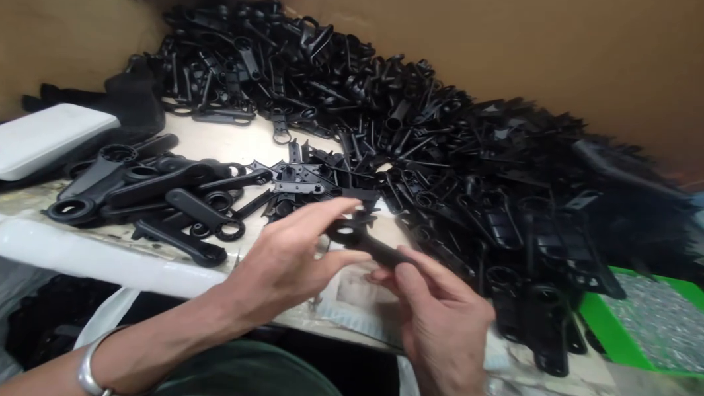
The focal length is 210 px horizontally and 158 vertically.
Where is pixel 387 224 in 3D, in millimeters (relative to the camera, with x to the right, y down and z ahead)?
(49, 51, 331)

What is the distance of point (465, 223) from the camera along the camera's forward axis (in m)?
0.310

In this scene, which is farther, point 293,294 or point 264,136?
point 264,136

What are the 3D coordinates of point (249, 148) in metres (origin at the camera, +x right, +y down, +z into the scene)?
(-0.168, -0.108, 0.307)

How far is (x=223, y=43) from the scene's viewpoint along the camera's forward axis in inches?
11.51

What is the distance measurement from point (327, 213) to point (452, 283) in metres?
0.137

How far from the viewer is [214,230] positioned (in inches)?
7.92

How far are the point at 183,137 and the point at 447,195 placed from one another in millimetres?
418

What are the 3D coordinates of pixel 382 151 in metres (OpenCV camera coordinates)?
(0.055, -0.117, 0.400)

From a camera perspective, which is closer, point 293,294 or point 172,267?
point 293,294

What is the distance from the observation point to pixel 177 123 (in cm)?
27.6

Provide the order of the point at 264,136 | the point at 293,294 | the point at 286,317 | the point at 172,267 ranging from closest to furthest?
the point at 293,294, the point at 172,267, the point at 286,317, the point at 264,136

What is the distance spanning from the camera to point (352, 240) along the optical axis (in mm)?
187

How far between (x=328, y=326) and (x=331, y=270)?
11.0 centimetres

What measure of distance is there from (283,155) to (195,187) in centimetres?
16.0

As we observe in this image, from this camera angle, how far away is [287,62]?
1.060ft

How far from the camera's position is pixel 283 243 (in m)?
0.133

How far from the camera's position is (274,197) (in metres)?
0.255

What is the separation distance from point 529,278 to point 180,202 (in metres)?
0.399

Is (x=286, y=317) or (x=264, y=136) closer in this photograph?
(x=286, y=317)

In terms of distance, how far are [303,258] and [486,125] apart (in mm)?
532

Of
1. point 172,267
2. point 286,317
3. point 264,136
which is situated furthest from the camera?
point 264,136

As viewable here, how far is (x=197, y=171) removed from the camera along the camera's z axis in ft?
0.641
